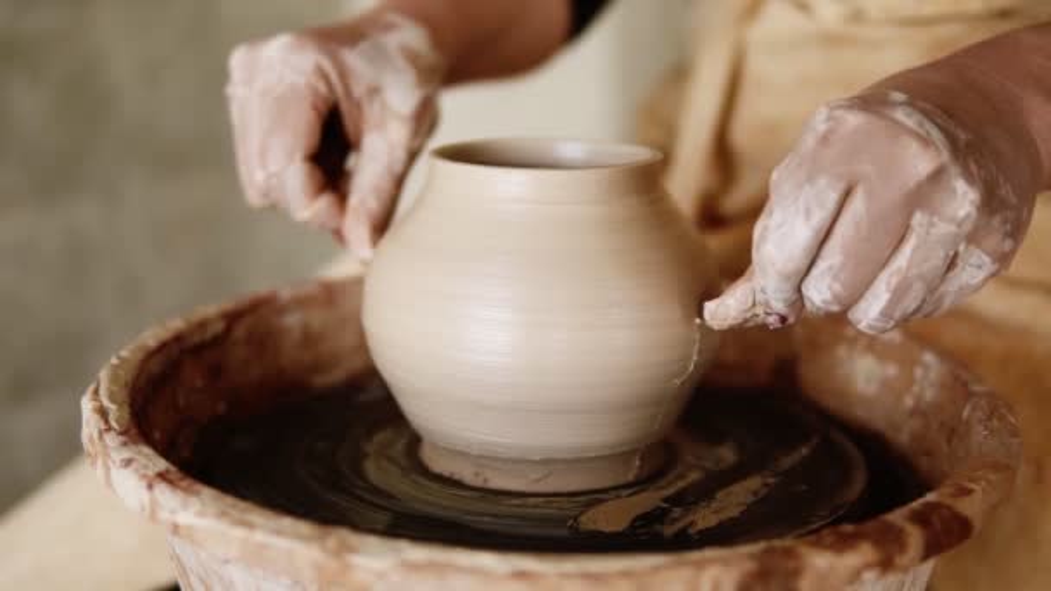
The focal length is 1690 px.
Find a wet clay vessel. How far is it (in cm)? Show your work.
Position in the image: (540, 315)
Opposite edges: (536, 491), (543, 142)
Apparent size = √((543 - 536)² + (491 - 142)²) = 349 px
True size ≈ 14.5 cm
Distance from the camera = focal length × true size / apparent size = 1690 × 14.5 / 349 = 70.2 cm
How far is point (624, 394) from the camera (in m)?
0.69
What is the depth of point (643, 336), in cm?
68.8
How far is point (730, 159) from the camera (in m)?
1.01
